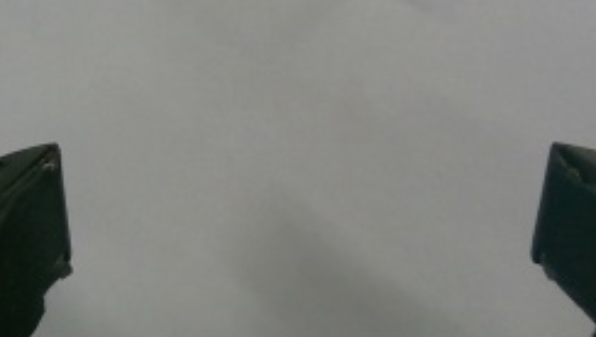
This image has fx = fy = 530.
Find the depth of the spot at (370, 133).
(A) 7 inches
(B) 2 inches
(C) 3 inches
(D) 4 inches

(A)

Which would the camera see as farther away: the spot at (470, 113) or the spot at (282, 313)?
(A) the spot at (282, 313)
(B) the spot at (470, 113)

(B)

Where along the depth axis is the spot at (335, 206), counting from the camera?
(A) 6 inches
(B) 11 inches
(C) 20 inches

(A)

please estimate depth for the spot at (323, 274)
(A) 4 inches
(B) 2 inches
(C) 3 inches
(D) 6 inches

(D)

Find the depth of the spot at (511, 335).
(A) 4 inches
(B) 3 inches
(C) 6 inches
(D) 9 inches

(C)

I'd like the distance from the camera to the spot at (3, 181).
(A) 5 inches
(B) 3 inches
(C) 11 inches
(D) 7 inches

(B)

